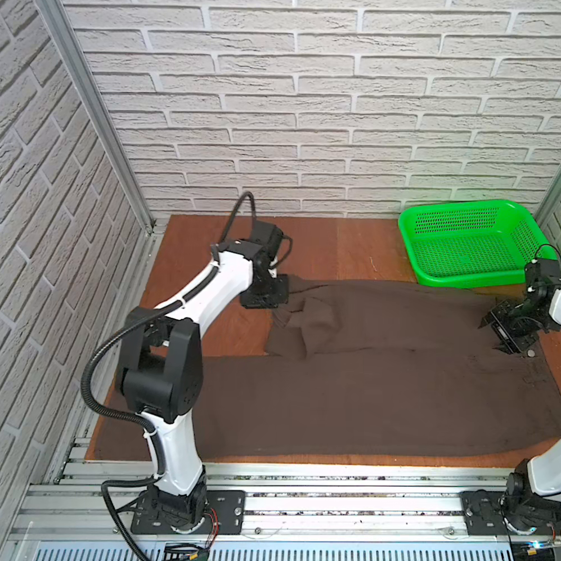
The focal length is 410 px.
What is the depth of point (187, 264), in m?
1.138
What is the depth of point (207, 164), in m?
1.129
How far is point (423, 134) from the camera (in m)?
1.063
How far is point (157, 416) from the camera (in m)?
0.533
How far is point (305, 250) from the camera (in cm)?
118.1
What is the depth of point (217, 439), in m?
0.837
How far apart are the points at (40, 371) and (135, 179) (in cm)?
56.7
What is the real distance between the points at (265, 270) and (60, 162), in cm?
52.2
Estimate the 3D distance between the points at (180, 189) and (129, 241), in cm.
20.9
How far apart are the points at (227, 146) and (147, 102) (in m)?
0.212
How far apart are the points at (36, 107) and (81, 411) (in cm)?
64.7
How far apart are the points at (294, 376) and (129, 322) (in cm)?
48.0
